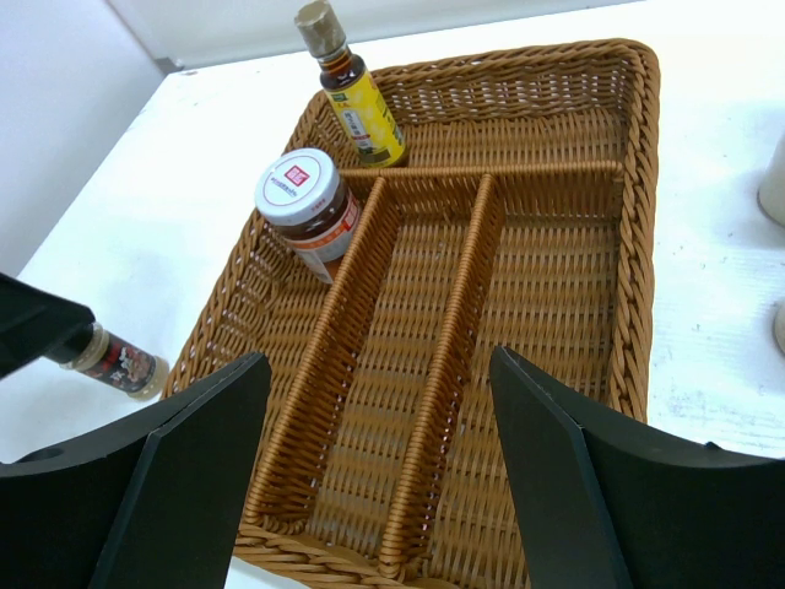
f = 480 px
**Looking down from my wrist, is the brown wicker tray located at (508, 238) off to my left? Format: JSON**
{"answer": false}

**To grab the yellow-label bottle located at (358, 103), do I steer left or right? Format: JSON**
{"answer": "left"}

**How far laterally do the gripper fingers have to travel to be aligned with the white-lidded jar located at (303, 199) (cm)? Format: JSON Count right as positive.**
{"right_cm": -5.4}

